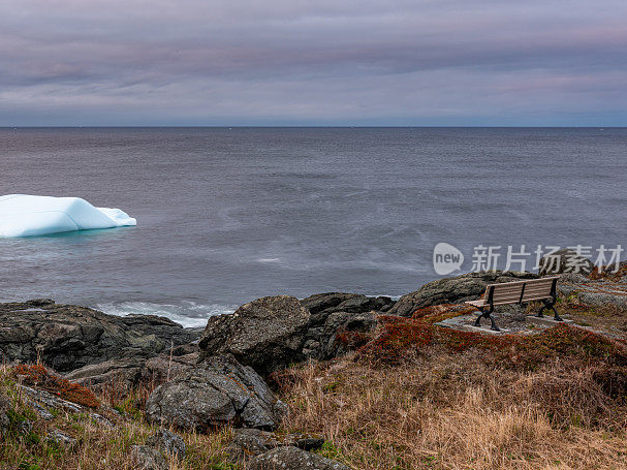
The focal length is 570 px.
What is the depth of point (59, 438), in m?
6.043
